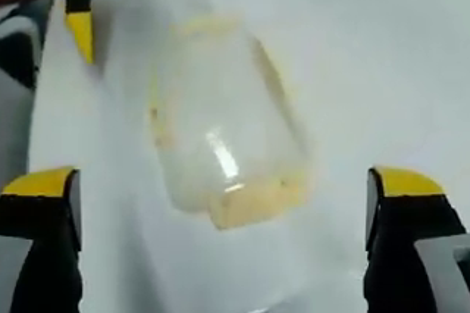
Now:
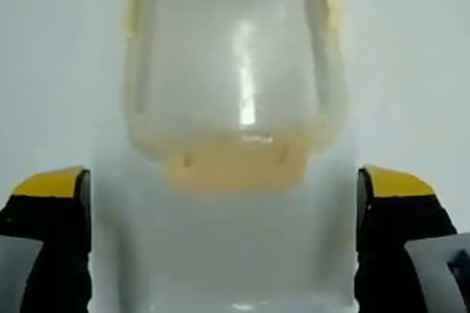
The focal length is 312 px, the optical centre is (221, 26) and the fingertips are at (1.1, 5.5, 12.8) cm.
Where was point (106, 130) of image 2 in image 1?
[156, 209]
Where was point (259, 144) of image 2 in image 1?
[267, 183]
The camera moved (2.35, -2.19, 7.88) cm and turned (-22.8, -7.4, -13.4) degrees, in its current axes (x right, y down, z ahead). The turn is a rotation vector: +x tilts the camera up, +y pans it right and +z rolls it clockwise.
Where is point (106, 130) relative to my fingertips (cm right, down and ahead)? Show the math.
Same point in image 1: (156, 209)
Lens distortion: too large to triangulate
Depth ≈ 14.9 cm
Right of the camera ≈ -6.0 cm
Down from the camera ≈ 5.4 cm
Offset = (right, down, depth) - fingertips = (-6.0, 5.4, 14.9) - (1.1, 5.5, 12.8) = (-7.1, -0.1, 2.1) cm
Is that point where the fingertips would close? no
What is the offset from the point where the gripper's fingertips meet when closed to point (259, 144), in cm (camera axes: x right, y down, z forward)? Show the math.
Same point in image 1: (267, 183)
Lens distortion: too large to triangulate
Depth ≈ 14.3 cm
Right of the camera ≈ 1.8 cm
Down from the camera ≈ 5.7 cm
Offset = (right, down, depth) - fingertips = (1.8, 5.7, 14.3) - (1.1, 5.5, 12.8) = (0.7, 0.2, 1.5) cm
Is that point where the fingertips would close? no
